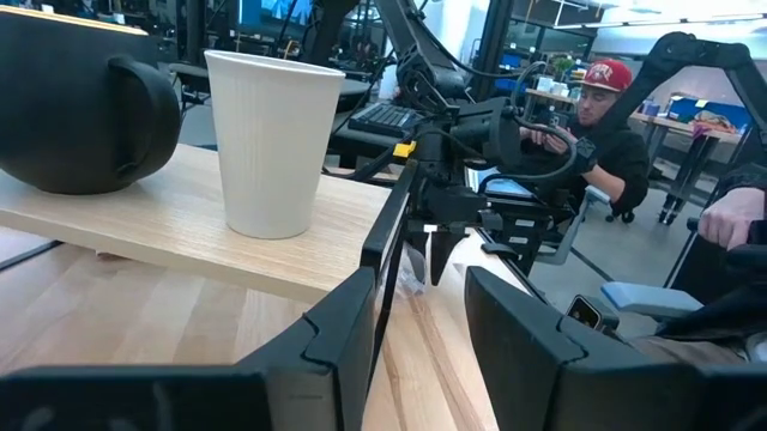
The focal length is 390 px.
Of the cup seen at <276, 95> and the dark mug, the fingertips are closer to the cup.
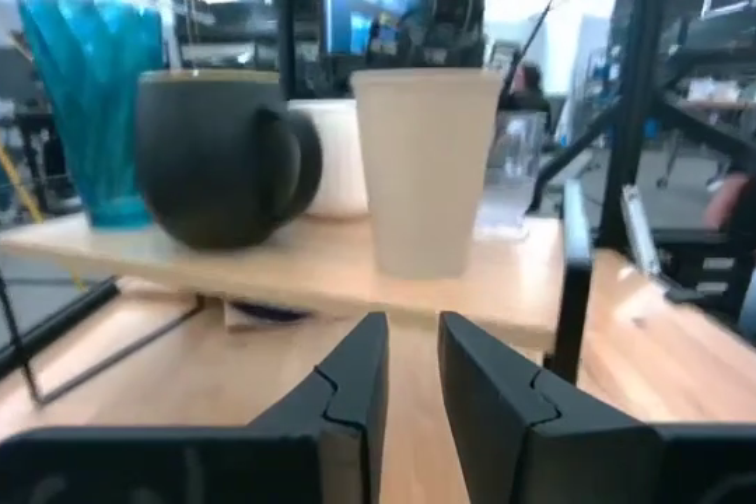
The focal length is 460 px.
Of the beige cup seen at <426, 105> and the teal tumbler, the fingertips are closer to the beige cup.
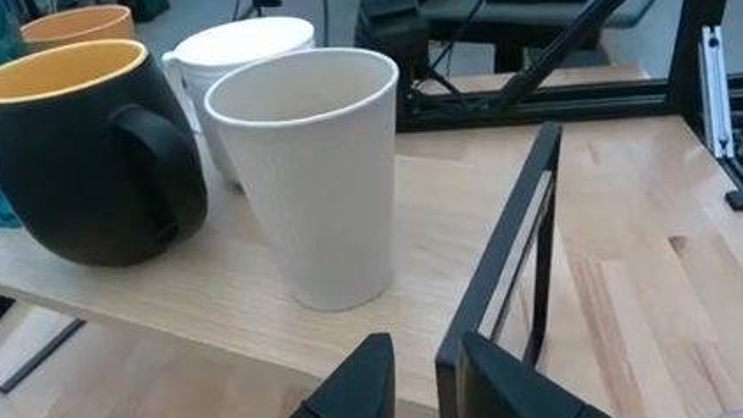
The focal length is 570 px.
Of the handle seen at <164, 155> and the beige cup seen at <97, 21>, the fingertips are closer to the handle.
